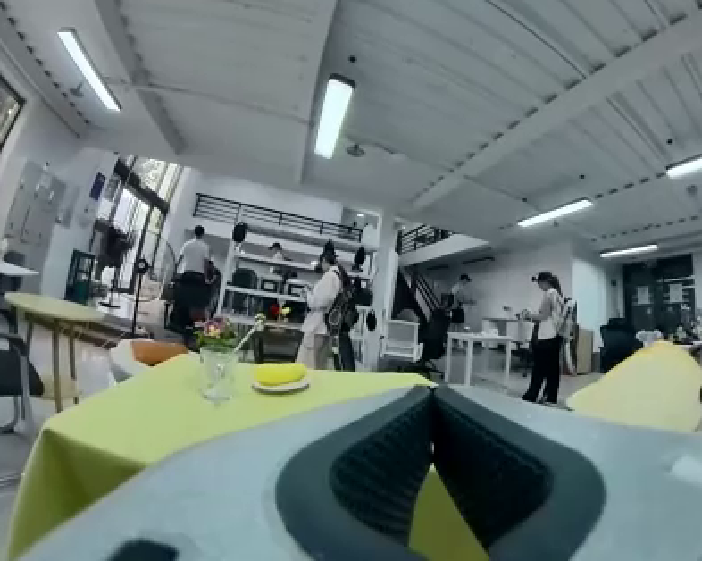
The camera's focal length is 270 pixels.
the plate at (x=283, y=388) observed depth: 0.7 meters
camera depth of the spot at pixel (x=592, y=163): 2.1 meters
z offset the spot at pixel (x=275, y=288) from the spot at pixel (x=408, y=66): 1.9 meters
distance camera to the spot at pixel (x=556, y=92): 1.5 meters
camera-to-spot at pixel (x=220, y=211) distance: 6.5 meters
